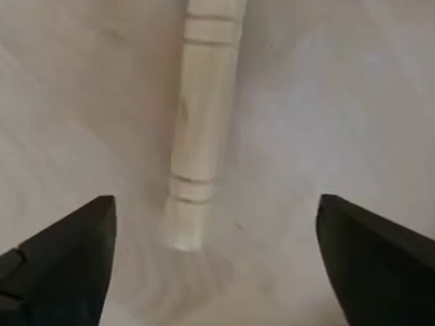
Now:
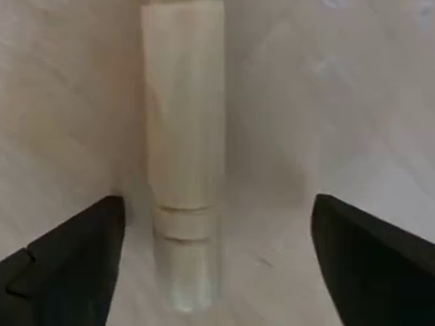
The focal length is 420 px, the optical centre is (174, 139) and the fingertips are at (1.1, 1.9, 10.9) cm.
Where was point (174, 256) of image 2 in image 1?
[180, 210]
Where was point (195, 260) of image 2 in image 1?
[194, 215]
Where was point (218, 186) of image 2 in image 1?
[219, 168]
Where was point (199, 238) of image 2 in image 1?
[199, 200]
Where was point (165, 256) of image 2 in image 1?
[174, 209]
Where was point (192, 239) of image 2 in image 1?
[195, 200]
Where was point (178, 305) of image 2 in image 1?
[177, 244]
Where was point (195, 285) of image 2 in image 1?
[192, 232]
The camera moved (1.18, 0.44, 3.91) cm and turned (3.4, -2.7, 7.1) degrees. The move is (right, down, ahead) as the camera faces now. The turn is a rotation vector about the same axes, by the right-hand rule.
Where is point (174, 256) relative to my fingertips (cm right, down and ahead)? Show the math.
Match in image 1: (180, 210)
Lens distortion: small
Corrected for the turn = (180, 210) rotated by (-3.4, 2.7, -7.1) degrees = (210, 234)
Disparity in x = 210 - 174 = 36 px
Pixels from centre = 210 - 174 = 36 px
Depth = (focal length · move right - pixels from centre · move ahead) / disparity = (420 · 1.18 - 36 · 3.91) / 36 = (495.6 - 140.76) / 36 = 354.84 / 36 = 9.9 cm
Right of the camera = (x - centre x) · depth / focal length = (174 - 174) · 9.9 / 420 = 0.0 cm
Down from the camera = (y - centre y) · depth / focal length = (256 - 139) · 9.9 / 420 = 2.8 cm
From the fingertips = (right, down, depth) - fingertips = (0.0, 2.8, 9.9) - (1.1, 1.9, 10.9) = (-1.1, 0.9, -1.0) cm
Between the fingers? yes
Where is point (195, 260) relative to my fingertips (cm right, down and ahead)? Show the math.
Match in image 1: (194, 215)
Lens distortion: small
Corrected for the turn = (194, 215) rotated by (-3.4, 2.7, -7.1) degrees = (225, 237)
Disparity in x = 225 - 195 = 30 px
Pixels from centre = 225 - 174 = 51 px
Depth = (focal length · move right - pixels from centre · move ahead) / disparity = (420 · 1.18 - 51 · 3.91) / 30 = (495.6 - 199.41) / 30 = 296.19 / 30 = 9.9 cm
Right of the camera = (x - centre x) · depth / focal length = (195 - 174) · 9.9 / 420 = 0.5 cm
Down from the camera = (y - centre y) · depth / focal length = (260 - 139) · 9.9 / 420 = 2.9 cm
From the fingertips = (right, down, depth) - fingertips = (0.5, 2.9, 9.9) - (1.1, 1.9, 10.9) = (-0.6, 1.0, -1.0) cm
Between the fingers? yes
